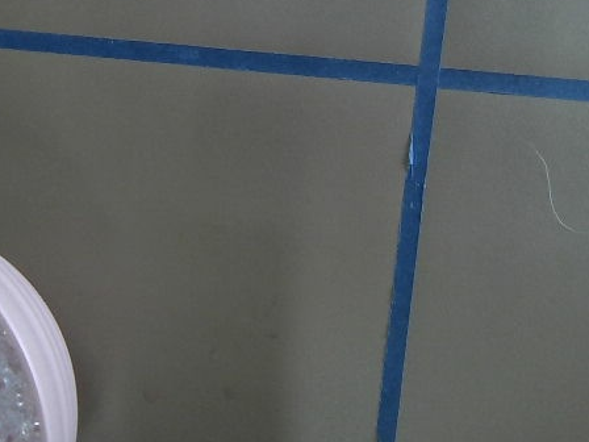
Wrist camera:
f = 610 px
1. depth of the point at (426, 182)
30.6 cm
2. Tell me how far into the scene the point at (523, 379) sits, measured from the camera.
31.1 cm
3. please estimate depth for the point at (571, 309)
30.7 cm
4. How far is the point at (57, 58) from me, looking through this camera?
31.3 cm
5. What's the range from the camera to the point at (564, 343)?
30.8 cm
